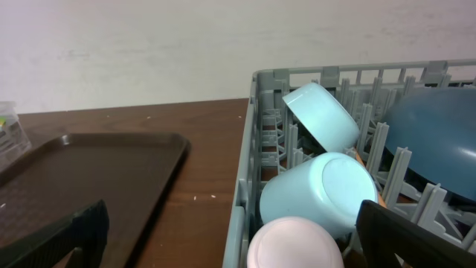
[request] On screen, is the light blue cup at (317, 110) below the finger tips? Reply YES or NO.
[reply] NO.
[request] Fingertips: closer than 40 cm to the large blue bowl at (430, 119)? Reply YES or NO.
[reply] YES
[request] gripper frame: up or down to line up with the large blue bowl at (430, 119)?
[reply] Move the gripper down.
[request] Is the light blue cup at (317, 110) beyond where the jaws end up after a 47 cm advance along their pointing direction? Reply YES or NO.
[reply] NO
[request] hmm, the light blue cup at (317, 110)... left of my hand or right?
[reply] From what I can see, right.
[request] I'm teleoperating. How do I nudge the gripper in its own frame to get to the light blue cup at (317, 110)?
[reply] The gripper should go 9.7 cm to the right, 2.5 cm down and 20.4 cm forward.
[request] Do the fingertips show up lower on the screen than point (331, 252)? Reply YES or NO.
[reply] NO.
